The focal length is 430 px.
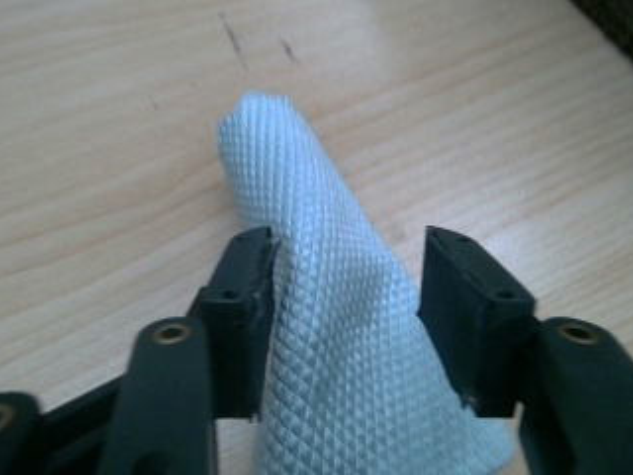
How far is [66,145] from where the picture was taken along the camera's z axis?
0.169 metres

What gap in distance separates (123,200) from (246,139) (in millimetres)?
67

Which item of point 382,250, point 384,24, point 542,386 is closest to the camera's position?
point 542,386

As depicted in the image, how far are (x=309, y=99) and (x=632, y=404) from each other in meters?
0.153

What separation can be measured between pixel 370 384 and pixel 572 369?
0.043 metres

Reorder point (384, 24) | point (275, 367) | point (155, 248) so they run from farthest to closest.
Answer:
1. point (384, 24)
2. point (155, 248)
3. point (275, 367)

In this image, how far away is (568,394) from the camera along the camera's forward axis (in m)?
0.056

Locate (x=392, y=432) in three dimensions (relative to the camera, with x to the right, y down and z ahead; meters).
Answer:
(0.015, 0.040, 0.087)

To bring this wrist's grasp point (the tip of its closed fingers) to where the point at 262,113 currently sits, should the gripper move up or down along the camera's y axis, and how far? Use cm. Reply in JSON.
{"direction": "up", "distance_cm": 4.2}

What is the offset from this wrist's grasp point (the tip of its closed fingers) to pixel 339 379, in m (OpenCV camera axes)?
(-0.002, 0.022, -0.023)

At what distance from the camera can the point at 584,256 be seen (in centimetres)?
14.6

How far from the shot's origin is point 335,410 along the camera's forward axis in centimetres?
8.7

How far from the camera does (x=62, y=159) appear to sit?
6.54 inches

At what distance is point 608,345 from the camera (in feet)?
0.210

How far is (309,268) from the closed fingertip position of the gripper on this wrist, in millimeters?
19

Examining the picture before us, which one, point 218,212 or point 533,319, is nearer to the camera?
point 533,319

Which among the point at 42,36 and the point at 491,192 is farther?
the point at 42,36

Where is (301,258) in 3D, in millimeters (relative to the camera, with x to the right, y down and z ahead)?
(-3, 5, 97)

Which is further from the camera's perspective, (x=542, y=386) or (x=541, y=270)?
(x=541, y=270)

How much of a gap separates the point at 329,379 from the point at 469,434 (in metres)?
0.031

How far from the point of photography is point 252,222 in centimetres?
11.6

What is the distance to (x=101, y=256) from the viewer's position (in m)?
0.147

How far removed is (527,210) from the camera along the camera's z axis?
154 millimetres

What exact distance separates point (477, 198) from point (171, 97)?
5.12 inches

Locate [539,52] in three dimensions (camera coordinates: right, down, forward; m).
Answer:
(0.097, -0.081, 0.189)

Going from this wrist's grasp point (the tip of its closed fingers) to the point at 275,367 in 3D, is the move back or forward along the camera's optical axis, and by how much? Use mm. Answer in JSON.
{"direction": "back", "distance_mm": 25}

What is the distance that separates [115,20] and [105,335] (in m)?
0.155
